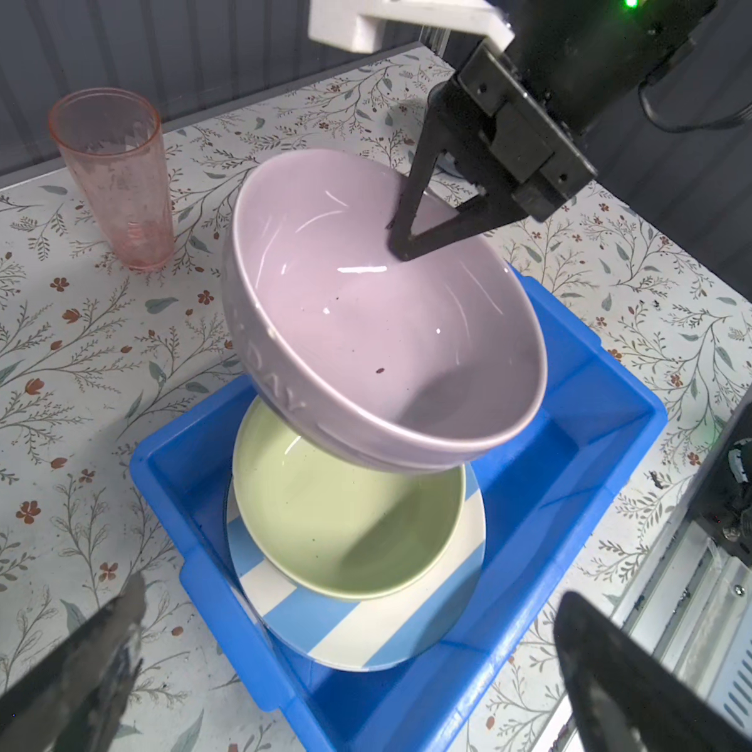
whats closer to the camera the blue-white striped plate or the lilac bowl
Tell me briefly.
The lilac bowl, I think.
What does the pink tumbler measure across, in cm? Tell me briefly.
I'd estimate 7.4cm.
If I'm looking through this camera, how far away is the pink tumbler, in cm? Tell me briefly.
It's roughly 37.7cm from the lens.
